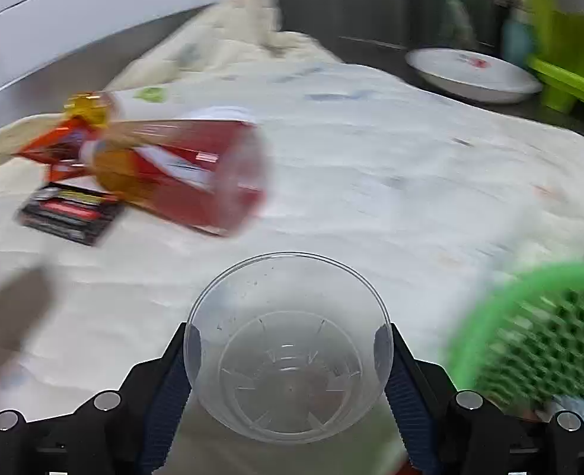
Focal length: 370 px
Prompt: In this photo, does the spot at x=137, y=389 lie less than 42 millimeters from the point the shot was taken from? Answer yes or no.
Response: No

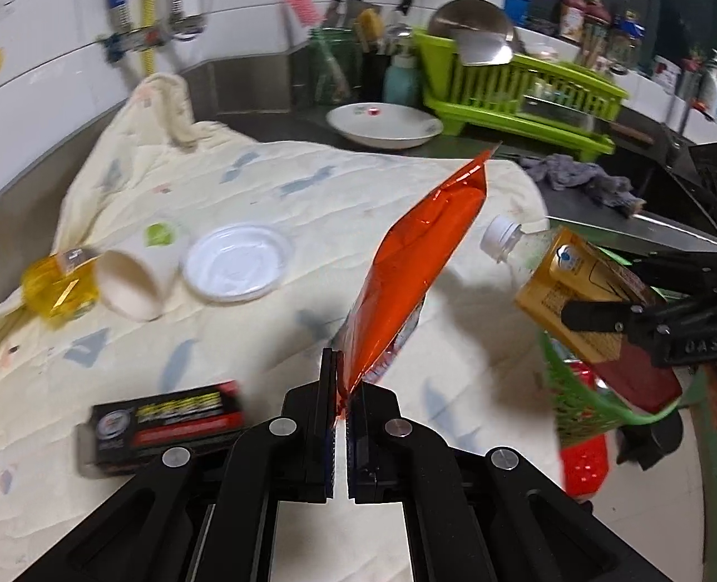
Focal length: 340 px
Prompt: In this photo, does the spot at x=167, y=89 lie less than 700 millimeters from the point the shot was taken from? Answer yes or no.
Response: Yes

